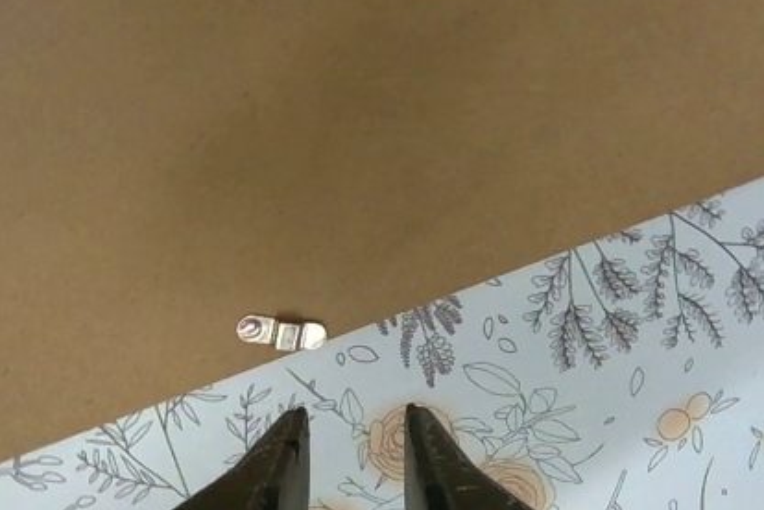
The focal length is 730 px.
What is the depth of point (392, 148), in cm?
17.5
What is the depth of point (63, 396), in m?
0.185
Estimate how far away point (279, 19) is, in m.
0.157
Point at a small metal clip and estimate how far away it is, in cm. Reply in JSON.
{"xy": [255, 329], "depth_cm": 18.8}
